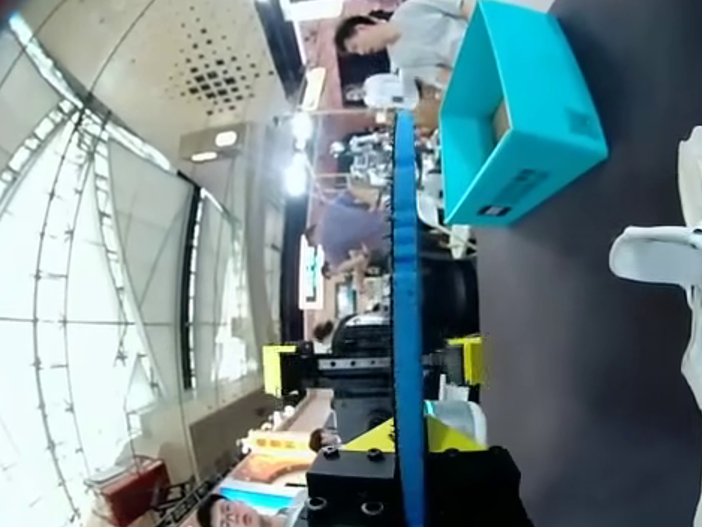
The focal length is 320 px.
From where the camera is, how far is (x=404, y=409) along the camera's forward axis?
7.0cm

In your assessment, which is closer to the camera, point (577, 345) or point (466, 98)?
point (577, 345)

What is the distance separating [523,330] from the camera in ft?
1.763

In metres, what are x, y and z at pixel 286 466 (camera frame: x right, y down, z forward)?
(-1.160, 3.073, 4.127)

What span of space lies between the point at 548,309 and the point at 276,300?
6.722 meters

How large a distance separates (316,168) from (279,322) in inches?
133.66

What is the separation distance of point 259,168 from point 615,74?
6.648 metres

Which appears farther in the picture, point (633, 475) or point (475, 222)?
point (475, 222)

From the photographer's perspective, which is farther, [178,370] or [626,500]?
[178,370]

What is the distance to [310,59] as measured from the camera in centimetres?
546.2

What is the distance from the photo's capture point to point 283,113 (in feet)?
19.708

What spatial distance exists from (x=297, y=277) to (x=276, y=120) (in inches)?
134.95

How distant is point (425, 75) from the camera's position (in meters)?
1.502

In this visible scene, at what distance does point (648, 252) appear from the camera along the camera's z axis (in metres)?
0.088

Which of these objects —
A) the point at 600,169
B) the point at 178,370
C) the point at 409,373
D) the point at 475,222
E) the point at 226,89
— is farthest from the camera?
the point at 226,89

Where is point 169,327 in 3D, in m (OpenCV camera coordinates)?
(-3.424, 1.030, 5.090)

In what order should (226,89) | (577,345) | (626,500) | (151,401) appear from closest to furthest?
(626,500) < (577,345) < (151,401) < (226,89)

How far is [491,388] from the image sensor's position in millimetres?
690

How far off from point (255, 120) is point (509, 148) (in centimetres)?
672.5

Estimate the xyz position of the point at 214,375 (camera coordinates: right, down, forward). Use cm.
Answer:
(-291.2, 215.9, 581.4)

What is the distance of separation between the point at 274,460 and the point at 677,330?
17.571ft

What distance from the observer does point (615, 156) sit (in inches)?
10.36

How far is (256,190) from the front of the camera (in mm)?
6376
